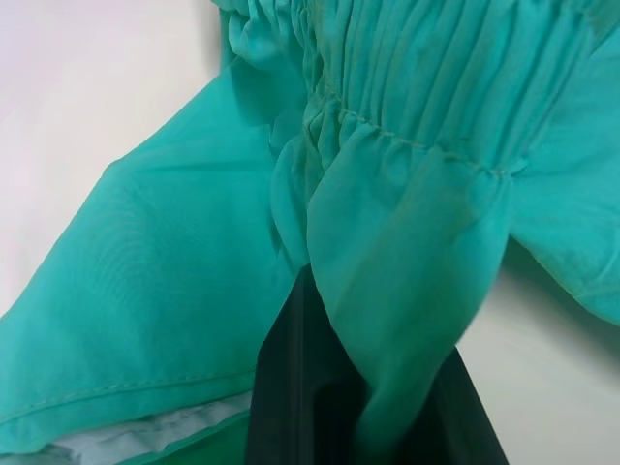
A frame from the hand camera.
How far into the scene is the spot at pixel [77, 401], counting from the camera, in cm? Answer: Roughly 7.8 centimetres.
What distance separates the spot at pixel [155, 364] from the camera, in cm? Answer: Roughly 8.1 centimetres.
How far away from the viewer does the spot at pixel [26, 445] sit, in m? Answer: Roughly 0.076 metres.
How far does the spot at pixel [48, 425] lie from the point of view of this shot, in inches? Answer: Roughly 3.0 inches.
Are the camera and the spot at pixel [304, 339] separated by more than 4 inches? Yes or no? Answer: No.
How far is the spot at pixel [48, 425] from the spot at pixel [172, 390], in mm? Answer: Roughly 25 millimetres.
